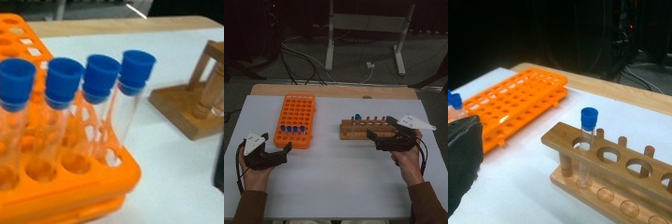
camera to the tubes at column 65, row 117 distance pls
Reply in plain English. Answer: From the viewpoint of this photo, the tubes at column 65, row 117 is 5.7 in away.
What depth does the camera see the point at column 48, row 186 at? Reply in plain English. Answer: From where the picture was taken, the point at column 48, row 186 is about 6.5 in away.
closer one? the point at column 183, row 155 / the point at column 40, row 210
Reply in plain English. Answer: Out of the point at column 183, row 155 and the point at column 40, row 210, closest to the camera is the point at column 40, row 210.
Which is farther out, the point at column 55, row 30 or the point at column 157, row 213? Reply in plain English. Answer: Comparing how far the point at column 55, row 30 and the point at column 157, row 213 are from the camera, the farther is the point at column 55, row 30.
